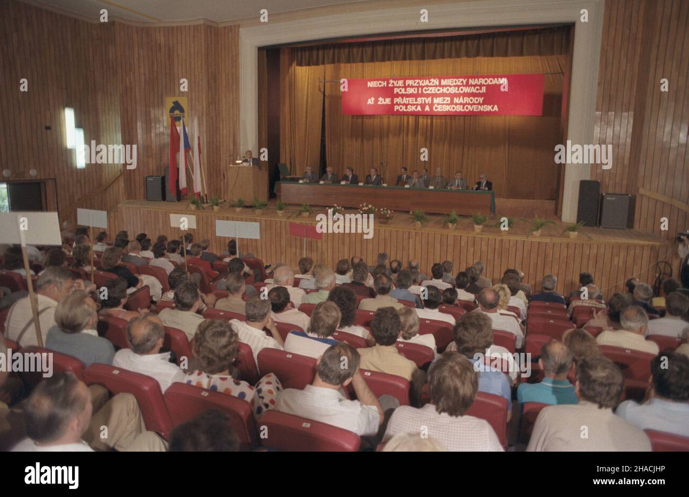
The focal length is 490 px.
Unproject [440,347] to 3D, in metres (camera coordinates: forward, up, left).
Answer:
(4.01, -0.81, -0.78)

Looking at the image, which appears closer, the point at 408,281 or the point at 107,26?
the point at 408,281

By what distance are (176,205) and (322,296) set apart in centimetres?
728

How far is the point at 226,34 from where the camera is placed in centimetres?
1165

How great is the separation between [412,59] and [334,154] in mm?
3805

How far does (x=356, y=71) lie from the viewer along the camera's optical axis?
1331cm

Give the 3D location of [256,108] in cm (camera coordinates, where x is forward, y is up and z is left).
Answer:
(1169, 332, 208)

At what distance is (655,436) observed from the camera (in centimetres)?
210

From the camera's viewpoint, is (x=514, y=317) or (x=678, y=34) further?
(x=678, y=34)

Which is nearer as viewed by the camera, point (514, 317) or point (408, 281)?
point (514, 317)

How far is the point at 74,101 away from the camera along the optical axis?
11283 millimetres

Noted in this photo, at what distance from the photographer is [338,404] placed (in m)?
2.35

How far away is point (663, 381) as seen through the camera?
2.34m

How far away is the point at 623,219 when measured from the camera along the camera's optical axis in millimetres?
8475

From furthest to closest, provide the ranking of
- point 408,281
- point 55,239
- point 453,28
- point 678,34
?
point 453,28, point 678,34, point 408,281, point 55,239

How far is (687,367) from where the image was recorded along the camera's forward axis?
230cm

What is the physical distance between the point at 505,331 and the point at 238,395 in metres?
2.15

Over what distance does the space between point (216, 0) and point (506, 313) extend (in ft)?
29.5

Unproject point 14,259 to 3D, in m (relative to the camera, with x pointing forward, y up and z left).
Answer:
(5.16, -0.12, 3.46)

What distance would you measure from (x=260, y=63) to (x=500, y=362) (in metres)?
10.4

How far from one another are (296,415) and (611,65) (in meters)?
9.08

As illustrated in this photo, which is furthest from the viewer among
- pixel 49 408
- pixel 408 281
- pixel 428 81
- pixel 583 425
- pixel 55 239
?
pixel 428 81
